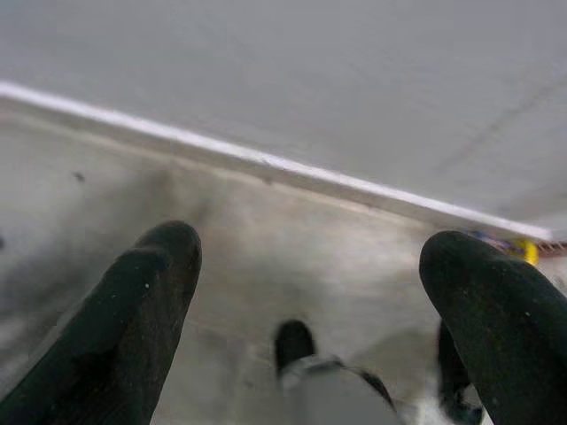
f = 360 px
Question: I want to know how far pixel (212, 129) is from the camera. Roughly is fine. Don't use digits.
Answer: fifty-seven centimetres

Question: Find out if pixel (223, 48) is farther than 57 centimetres from the camera
Answer: no

Question: Check: pixel (469, 93) nearer than 13 centimetres to camera?
Answer: no

Question: Which is the far one, pixel (71, 172) or pixel (547, 181)?
Answer: pixel (71, 172)

Question: Compute the depth of pixel (156, 262) in camera coordinates. Roughly is fine. Don't use digits.
Answer: seven centimetres

